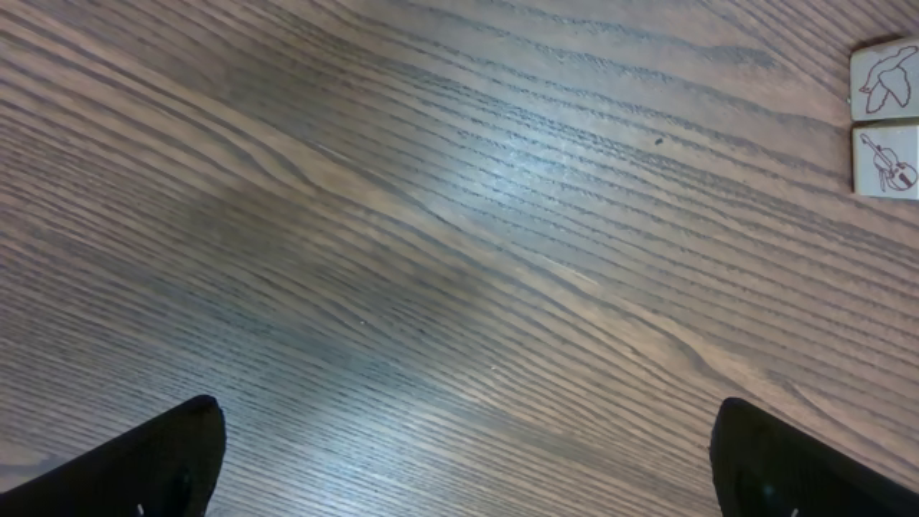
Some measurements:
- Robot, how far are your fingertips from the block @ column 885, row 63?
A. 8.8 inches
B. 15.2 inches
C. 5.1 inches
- A.
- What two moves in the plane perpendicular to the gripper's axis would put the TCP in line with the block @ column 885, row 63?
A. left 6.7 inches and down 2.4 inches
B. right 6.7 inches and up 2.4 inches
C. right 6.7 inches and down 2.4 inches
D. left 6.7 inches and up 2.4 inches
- B.
